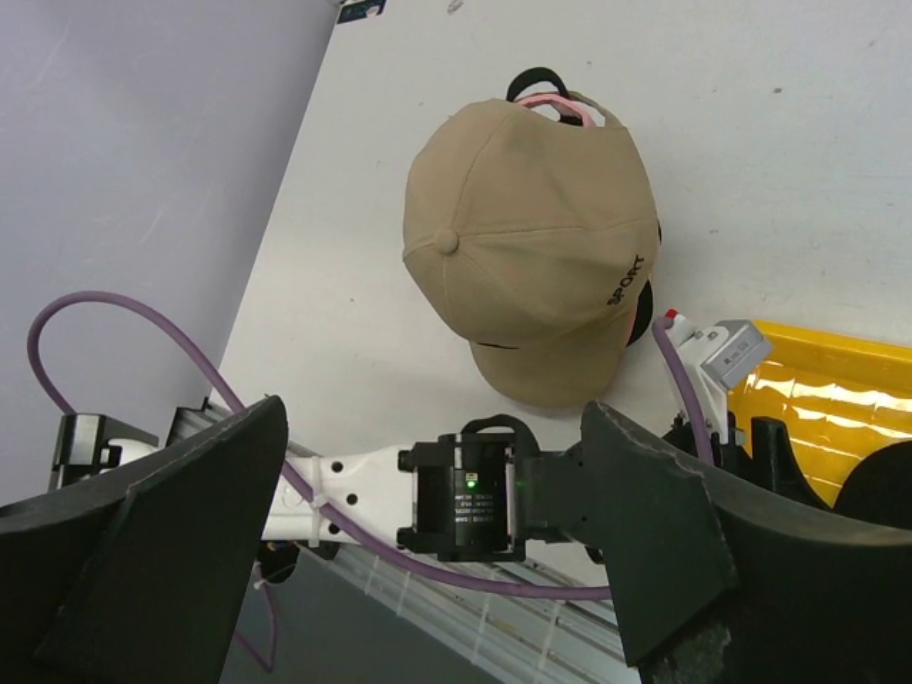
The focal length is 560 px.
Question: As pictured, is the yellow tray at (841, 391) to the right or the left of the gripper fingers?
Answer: right

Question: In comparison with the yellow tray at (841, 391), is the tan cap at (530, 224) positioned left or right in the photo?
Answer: left

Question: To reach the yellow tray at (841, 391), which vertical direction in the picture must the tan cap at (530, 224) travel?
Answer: down

